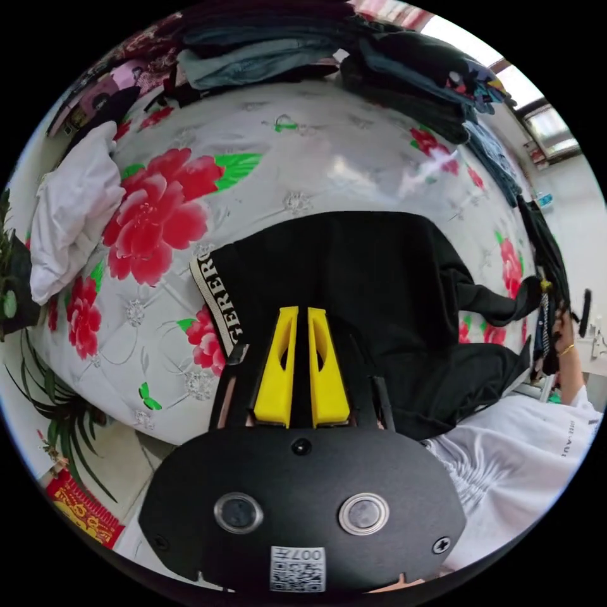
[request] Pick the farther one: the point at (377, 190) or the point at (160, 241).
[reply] point at (377, 190)
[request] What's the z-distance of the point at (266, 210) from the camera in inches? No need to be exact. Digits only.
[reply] 8
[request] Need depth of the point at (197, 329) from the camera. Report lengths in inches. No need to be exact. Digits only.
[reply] 8
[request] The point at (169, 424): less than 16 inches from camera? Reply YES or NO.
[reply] YES
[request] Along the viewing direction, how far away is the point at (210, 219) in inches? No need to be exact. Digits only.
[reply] 8
